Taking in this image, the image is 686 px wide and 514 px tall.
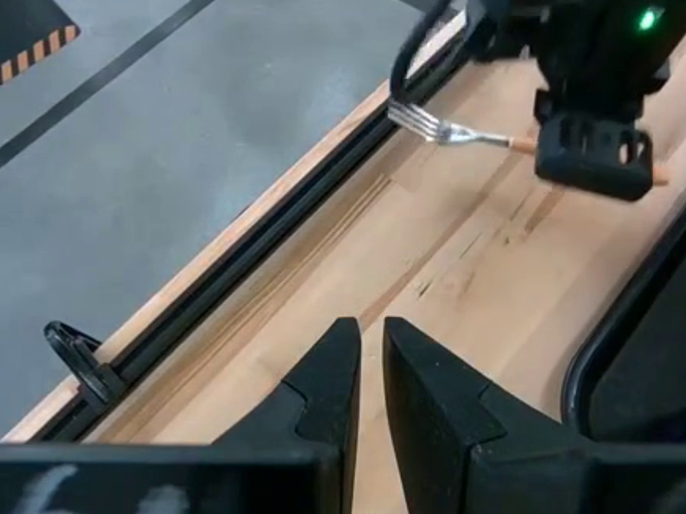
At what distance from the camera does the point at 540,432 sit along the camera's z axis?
2.42 inches

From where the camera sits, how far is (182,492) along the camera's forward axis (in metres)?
0.035

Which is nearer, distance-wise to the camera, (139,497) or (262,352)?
(139,497)

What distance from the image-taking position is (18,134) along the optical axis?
1.613 meters

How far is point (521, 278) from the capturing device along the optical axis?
0.377m

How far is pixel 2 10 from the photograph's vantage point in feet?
6.153

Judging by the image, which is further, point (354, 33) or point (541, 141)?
point (354, 33)

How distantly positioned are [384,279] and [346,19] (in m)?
1.539

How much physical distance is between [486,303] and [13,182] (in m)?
1.638

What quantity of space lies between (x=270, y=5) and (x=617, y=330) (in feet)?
5.735

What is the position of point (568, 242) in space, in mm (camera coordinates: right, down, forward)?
(169, -11, 387)

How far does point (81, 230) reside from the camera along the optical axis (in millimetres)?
1440

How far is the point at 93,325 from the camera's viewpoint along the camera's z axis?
1316 mm

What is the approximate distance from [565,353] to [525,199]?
12.3cm

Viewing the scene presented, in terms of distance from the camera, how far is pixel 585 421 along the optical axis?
32.3 cm

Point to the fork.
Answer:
(451,128)

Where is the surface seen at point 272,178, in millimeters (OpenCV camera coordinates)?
(-204, -223, 1454)

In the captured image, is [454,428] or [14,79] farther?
[14,79]
